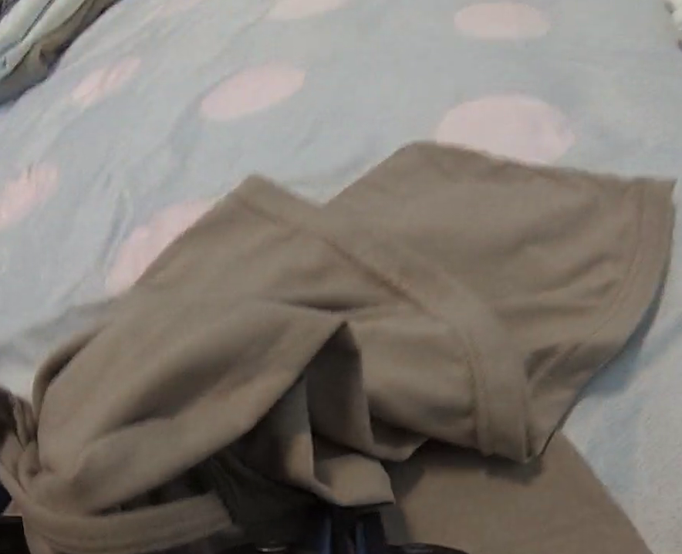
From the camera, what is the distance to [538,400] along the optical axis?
181 mm

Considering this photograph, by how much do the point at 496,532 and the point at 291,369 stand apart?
0.082 meters

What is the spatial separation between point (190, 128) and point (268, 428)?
0.295 m

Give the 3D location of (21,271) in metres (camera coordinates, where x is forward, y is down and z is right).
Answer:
(0.322, -0.011, -0.196)

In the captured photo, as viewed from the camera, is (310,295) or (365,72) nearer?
(310,295)

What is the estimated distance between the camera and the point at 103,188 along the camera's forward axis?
35.1 cm

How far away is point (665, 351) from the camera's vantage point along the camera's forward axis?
195 millimetres

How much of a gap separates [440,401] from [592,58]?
0.931 feet

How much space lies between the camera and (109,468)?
108 mm

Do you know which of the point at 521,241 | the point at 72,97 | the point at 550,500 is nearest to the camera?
the point at 550,500

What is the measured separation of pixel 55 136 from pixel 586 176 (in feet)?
1.288

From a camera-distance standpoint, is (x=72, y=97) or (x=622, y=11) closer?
(x=622, y=11)

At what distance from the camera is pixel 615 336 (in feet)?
0.642

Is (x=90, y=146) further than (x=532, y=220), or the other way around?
(x=90, y=146)

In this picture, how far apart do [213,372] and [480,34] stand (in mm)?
343

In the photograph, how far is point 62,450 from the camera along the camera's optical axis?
0.115 meters

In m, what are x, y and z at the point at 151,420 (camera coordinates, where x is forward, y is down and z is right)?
(0.115, 0.029, -0.040)

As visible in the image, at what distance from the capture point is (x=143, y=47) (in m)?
0.502

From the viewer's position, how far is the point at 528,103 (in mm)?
310

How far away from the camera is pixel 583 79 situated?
0.319 meters

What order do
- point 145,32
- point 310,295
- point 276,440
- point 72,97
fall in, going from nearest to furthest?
point 276,440 → point 310,295 → point 72,97 → point 145,32

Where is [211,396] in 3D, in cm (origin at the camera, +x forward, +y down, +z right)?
(11.9, 2.4, -2.7)
